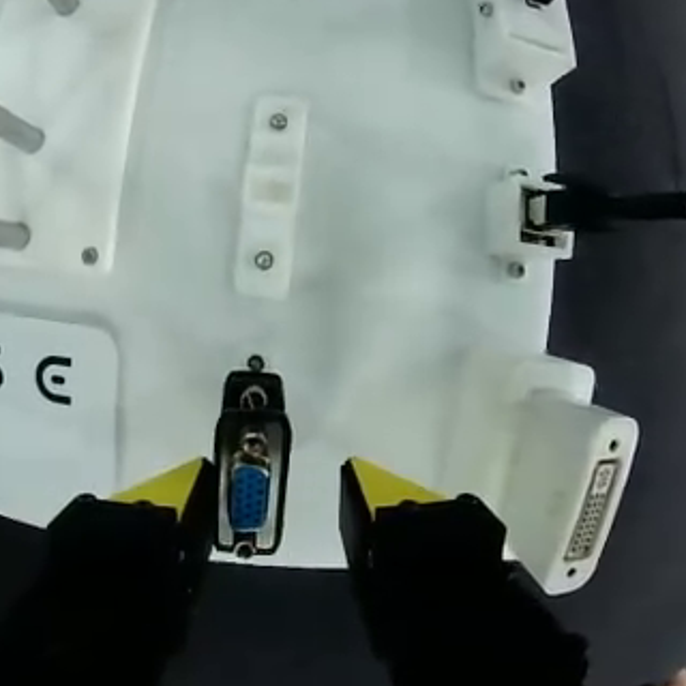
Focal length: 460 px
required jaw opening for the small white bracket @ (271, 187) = 1.5 centimetres
